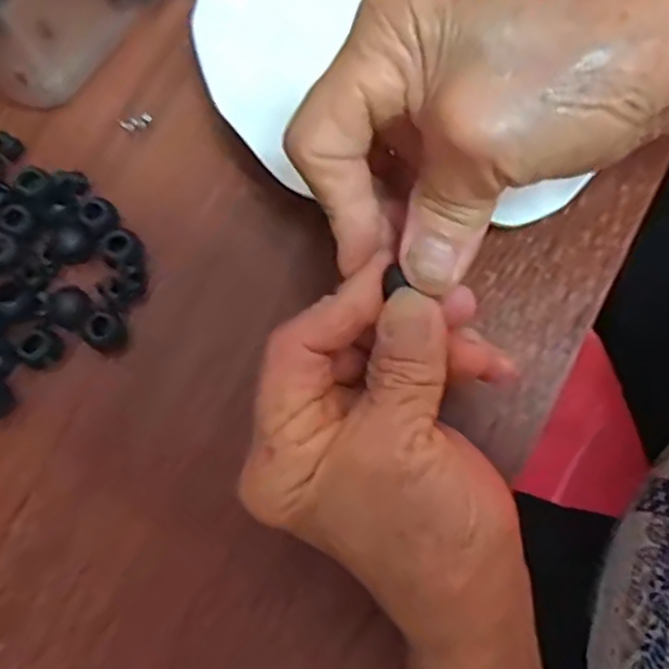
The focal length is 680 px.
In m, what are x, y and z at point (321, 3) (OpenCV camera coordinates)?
(-0.005, -0.142, 0.291)

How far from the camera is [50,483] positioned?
25.8 cm

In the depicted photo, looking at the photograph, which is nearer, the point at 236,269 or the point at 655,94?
the point at 655,94

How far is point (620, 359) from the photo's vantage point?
1.513ft

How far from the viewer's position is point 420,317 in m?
0.208

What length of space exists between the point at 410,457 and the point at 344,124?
9.4 centimetres

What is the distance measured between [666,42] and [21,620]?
0.272 meters

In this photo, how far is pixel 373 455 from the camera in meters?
0.189

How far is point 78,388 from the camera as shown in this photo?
264 millimetres

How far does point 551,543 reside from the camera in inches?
16.72

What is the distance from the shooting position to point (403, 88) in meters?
0.183

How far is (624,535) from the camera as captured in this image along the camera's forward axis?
342mm

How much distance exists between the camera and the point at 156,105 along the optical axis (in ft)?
0.964

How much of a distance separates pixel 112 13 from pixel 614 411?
15.35 inches

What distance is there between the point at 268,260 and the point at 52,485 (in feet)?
0.397

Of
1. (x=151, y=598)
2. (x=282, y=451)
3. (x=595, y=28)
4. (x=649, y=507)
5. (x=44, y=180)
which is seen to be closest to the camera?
(x=595, y=28)

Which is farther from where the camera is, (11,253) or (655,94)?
(11,253)

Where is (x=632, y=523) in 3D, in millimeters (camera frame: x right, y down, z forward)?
(150, 95, 342)

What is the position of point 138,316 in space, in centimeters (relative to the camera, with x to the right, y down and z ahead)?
(-7.8, -0.7, 26.9)

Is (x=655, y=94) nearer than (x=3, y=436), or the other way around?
(x=655, y=94)

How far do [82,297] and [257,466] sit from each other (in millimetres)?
111

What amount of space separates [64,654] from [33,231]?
158mm

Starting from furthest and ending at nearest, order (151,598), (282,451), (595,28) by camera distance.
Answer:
(151,598) → (282,451) → (595,28)
